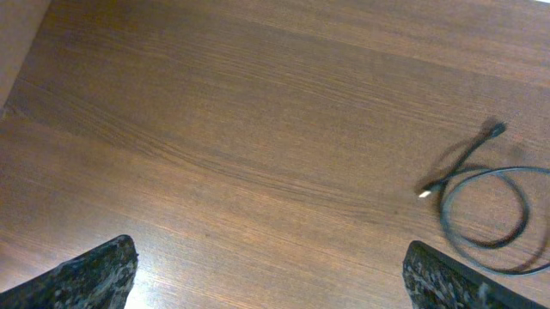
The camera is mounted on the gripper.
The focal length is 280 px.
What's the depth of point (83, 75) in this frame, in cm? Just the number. 50.0
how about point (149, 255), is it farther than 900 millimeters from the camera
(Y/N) N
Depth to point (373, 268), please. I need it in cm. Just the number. 40.3
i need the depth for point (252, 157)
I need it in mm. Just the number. 447
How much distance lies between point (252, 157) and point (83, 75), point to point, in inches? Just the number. 13.7
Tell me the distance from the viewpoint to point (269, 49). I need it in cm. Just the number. 47.9
